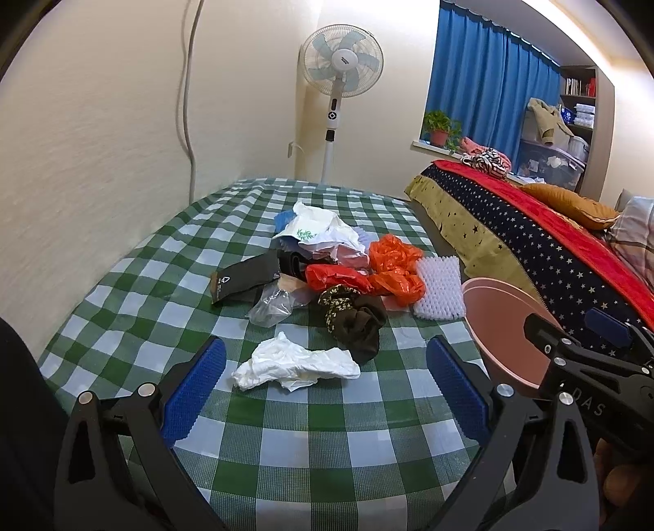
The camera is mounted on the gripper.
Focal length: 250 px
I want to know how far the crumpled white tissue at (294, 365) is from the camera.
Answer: 0.181 meters
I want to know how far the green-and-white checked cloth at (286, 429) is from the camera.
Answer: 0.152 meters
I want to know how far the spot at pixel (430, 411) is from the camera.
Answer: 0.173 meters
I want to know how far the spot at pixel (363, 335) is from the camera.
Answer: 0.207 meters
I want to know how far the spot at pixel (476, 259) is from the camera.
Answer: 0.587 meters
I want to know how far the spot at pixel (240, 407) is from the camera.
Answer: 0.161 meters
